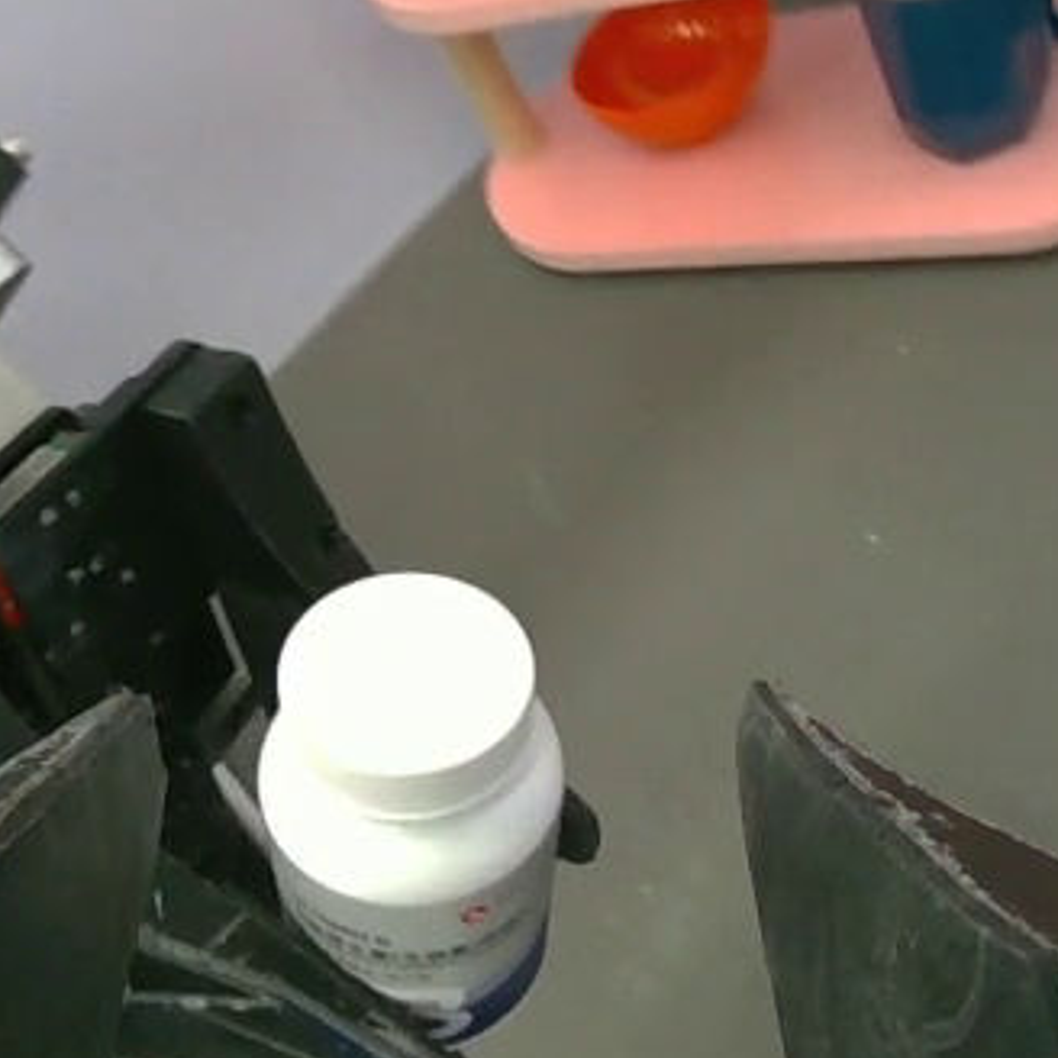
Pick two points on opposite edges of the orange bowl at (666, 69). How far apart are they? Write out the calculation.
Physical span ~ 10.4 cm
Edge pixels: (572, 84), (761, 63)
Span in the image = sqrt((761 - 572)**2 + (84 - 63)**2) = 190 px
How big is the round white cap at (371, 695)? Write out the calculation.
Physical span ~ 3.8 cm
Edge pixels: (279, 695), (533, 695)
Span in the image = 533 - 279 = 254 px
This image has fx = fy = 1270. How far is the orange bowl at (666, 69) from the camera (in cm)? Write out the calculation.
Distance from the camera = focal length * physical span / span in the image = 1270 * 10.4 / 190 = 69.5 cm
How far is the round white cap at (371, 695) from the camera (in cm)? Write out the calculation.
Distance from the camera = focal length * physical span / span in the image = 1270 * 3.8 / 254 = 19.0 cm
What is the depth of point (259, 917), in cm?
21.2
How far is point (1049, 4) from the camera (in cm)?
56.1
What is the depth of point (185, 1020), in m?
0.226
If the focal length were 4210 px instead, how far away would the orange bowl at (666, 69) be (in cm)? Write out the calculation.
Distance from the camera = focal length * physical span / span in the image = 4210 * 10.4 / 190 = 230.4 cm
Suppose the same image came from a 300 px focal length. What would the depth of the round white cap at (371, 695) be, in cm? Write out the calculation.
Distance from the camera = focal length * physical span / span in the image = 300 * 3.8 / 254 = 4.5 cm
